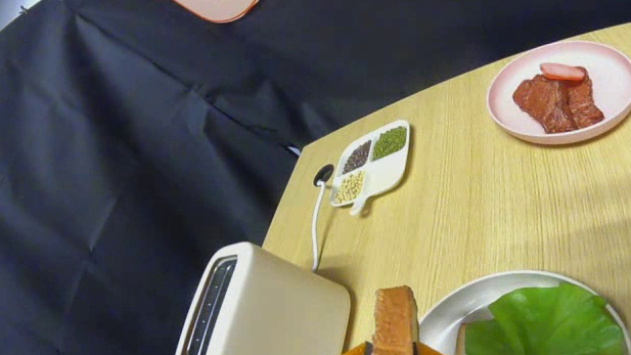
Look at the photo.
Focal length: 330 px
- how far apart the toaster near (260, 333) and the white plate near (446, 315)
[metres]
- 0.177 m
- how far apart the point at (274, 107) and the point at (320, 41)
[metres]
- 0.342 m
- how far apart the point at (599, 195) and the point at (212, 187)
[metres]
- 1.013 m
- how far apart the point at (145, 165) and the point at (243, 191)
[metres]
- 0.342 m
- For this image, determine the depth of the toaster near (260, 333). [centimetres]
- 28.7 cm
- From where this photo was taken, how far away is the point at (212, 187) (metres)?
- 1.048 m
